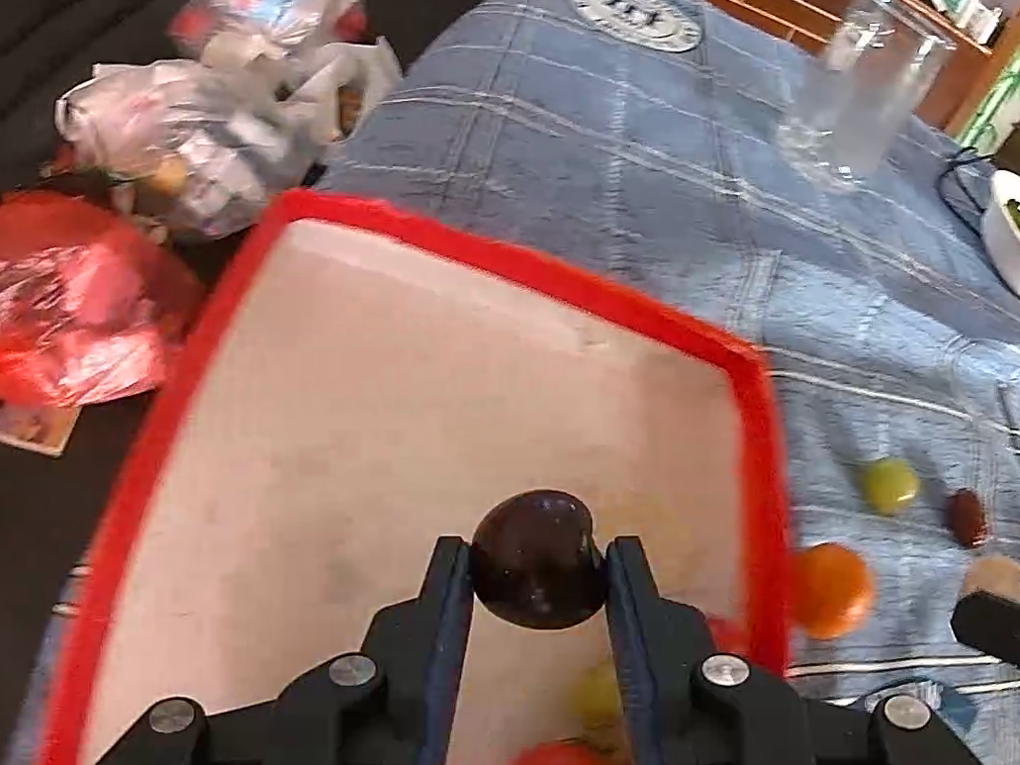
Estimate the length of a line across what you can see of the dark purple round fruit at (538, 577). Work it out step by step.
True size ≈ 2.7 cm
Endpoints: (522, 494), (549, 628)
Size in the image = √((549 - 522)² + (628 - 494)²) = 137 px
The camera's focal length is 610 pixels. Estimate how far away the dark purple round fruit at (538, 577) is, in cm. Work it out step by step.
Distance from the camera = focal length · true size / size in the image = 610 · 2.7 / 137 = 12.0 cm
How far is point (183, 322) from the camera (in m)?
0.522
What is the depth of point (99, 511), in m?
0.455
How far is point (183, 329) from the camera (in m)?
0.521
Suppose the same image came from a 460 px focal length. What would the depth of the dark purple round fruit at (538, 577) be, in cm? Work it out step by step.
Distance from the camera = focal length · true size / size in the image = 460 · 2.7 / 137 = 9.1 cm
